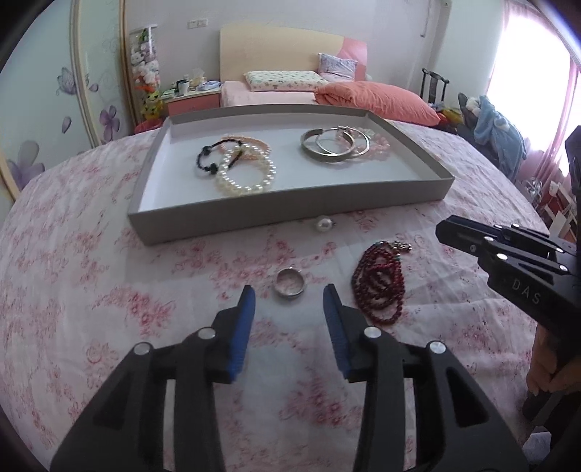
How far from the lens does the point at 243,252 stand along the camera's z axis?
158 mm

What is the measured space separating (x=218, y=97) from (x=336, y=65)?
1.14 m

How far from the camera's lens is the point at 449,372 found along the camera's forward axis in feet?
0.17

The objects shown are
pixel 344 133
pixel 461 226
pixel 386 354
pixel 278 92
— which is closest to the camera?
pixel 386 354

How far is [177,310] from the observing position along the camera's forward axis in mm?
123

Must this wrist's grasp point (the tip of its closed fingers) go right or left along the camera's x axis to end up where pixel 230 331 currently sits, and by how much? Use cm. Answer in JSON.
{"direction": "left", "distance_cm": 2.3}

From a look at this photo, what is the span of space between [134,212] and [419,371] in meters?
0.18

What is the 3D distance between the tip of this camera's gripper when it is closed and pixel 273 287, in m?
0.02

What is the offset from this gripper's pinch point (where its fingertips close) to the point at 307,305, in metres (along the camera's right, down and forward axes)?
(0.011, 0.008, 0.005)

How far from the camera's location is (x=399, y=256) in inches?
6.48

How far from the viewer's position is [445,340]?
0.12 meters

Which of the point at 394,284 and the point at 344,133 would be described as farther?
the point at 344,133

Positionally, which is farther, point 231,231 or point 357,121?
point 357,121

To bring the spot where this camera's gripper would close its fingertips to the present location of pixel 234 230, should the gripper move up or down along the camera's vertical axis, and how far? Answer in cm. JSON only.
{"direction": "up", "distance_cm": 4.0}

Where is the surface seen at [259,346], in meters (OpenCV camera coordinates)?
(-0.017, 0.063, 0.116)

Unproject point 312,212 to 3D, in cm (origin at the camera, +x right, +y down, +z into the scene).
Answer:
(1.9, -2.0, 17.8)

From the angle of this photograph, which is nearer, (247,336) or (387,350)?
(387,350)

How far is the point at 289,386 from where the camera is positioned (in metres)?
0.10

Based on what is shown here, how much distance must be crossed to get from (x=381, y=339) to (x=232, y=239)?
0.410 ft

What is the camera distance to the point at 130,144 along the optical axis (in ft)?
0.86

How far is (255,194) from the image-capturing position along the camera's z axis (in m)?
0.15

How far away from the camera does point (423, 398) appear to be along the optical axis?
0.05m

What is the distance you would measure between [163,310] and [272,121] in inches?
11.16

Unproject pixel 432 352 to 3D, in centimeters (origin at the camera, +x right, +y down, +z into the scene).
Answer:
(5.2, 4.2, 6.1)

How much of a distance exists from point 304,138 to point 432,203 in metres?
0.18

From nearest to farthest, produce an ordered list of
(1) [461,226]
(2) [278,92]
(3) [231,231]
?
(1) [461,226] → (3) [231,231] → (2) [278,92]

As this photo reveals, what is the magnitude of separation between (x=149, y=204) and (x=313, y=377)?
0.18 metres
